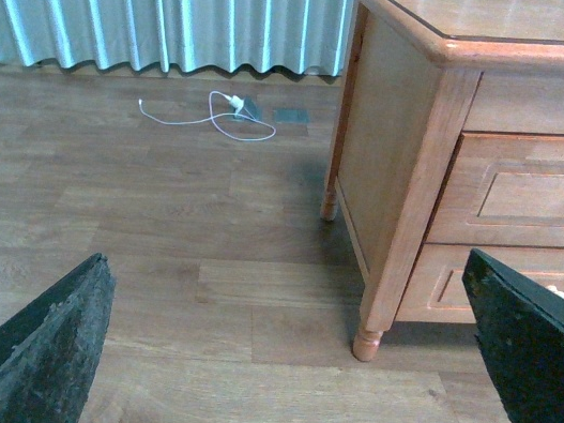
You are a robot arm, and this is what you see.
Query: Which way to the wooden drawer seen at x=512, y=103 from the tool tip, left or right? Format: JSON
Result: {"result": "right"}
Query: Measured only along the gripper's pointing direction, how far away from the fingertips is the wooden drawer seen at x=512, y=103? Use m. Format: JSON
Result: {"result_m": 0.32}
